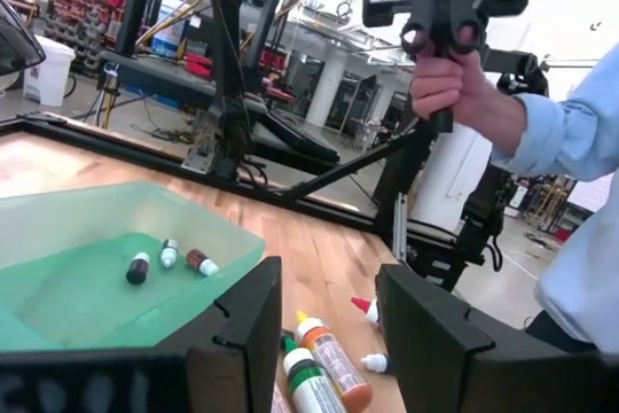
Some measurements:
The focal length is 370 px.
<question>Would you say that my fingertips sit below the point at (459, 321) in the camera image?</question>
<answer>No.</answer>
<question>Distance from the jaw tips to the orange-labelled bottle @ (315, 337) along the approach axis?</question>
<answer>To be level with the orange-labelled bottle @ (315, 337), the gripper must still advance 7.1 in.</answer>
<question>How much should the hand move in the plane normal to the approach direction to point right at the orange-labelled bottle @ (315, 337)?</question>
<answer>The alignment correction needed for the orange-labelled bottle @ (315, 337) in gripper coordinates is 0.1 in right and 6.6 in down.</answer>
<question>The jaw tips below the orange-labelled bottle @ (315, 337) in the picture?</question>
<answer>No.</answer>
